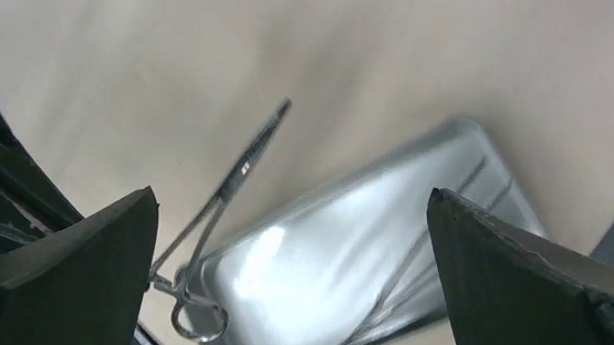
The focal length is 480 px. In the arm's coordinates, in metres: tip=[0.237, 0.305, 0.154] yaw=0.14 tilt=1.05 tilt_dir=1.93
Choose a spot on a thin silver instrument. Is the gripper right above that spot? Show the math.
Thin silver instrument: at (176, 289)
Where the gripper would land: (377, 200)
Offset right in the picture ≈ -0.137 m
Offset up in the picture ≈ -0.060 m
Picture right, in the arm's axes = (cos(yaw), sin(yaw)) = (cos(0.14), sin(0.14)) = (0.990, 0.140)
Picture up, in the arm's axes = (-sin(yaw), cos(yaw)) = (-0.140, 0.990)
Move = offset right × picture right + offset up × picture up = -0.137 × (0.990, 0.140) + (-0.060) × (-0.140, 0.990) = (-0.127, -0.079) m
Goal = tip + move = (0.237, 0.305) + (-0.127, -0.079) = (0.110, 0.226) m
Distance to move = √((-0.127)² + (-0.079)²) = 0.150 m
Lined up (within 0.02 m)? 0.150 ≥ 0.02, so no
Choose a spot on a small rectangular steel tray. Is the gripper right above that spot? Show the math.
Small rectangular steel tray: at (297, 280)
Where the gripper would land: (377, 200)
Offset right in the picture ≈ -0.050 m
Offset up in the picture ≈ -0.048 m
Picture right, in the arm's axes = (cos(yaw), sin(yaw)) = (cos(0.14), sin(0.14)) = (0.990, 0.140)
Picture up, in the arm's axes = (-sin(yaw), cos(yaw)) = (-0.140, 0.990)
Move = offset right × picture right + offset up × picture up = -0.050 × (0.990, 0.140) + (-0.048) × (-0.140, 0.990) = (-0.043, -0.055) m
Goal = tip + move = (0.237, 0.305) + (-0.043, -0.055) = (0.194, 0.250) m
Distance to move = √((-0.043)² + (-0.055)²) = 0.070 m
Lined up (within 0.02 m)? 0.070 ≥ 0.02, so no
